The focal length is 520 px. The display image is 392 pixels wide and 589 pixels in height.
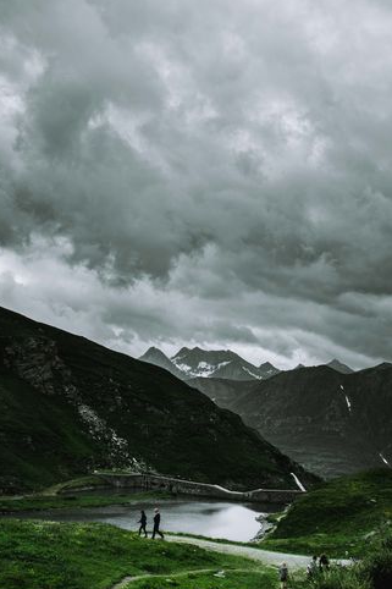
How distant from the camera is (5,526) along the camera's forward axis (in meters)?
40.2

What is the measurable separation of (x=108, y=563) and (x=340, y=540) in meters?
30.4

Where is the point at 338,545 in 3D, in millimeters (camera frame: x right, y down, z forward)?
(14426, 25572, 51495)

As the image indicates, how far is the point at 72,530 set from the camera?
4305cm

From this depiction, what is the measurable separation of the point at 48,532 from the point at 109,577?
35.0ft

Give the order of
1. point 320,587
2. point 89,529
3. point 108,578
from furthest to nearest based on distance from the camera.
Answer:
point 89,529 → point 108,578 → point 320,587

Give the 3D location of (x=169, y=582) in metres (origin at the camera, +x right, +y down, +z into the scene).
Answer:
(-1.60, 17.41, 30.74)

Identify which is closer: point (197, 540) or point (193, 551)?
point (193, 551)

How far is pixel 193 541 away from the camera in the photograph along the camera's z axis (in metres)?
57.6

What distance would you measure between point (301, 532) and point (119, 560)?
46.0 meters

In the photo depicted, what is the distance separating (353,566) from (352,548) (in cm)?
4033

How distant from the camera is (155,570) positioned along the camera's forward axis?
3672cm

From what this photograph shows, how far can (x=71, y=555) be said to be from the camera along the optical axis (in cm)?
3468

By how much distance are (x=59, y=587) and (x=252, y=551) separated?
28552mm

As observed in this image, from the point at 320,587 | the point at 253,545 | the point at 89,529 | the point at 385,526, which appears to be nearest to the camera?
the point at 320,587

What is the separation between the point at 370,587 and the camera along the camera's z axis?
10911mm

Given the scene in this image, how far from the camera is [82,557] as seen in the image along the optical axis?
3500 cm

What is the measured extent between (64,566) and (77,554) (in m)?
3.91

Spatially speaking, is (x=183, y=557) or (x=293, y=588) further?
(x=183, y=557)

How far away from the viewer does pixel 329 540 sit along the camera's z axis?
5646 cm

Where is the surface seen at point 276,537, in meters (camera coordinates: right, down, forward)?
(12.03, 36.49, 76.25)

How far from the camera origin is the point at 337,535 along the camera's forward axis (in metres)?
60.9
